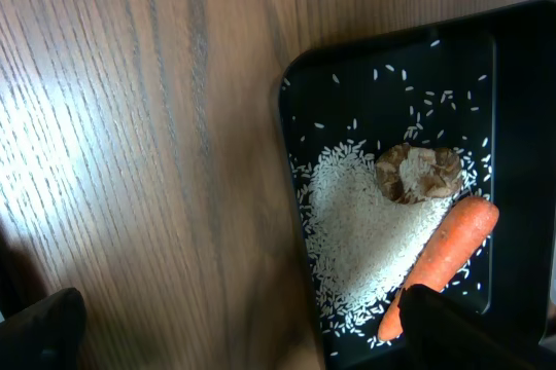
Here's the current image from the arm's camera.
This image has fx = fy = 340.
Question: Suppose you drive the end effector forward by 2 inches. Would you still come up short of the carrot seen at (x=463, y=230)? Write 1 for yes and 0 for no.
Answer: 1

Question: How far should the hand move laterally to line up with the carrot seen at (x=463, y=230) in inches? No need to be exact. Tell me briefly.
Answer: 6 inches right.

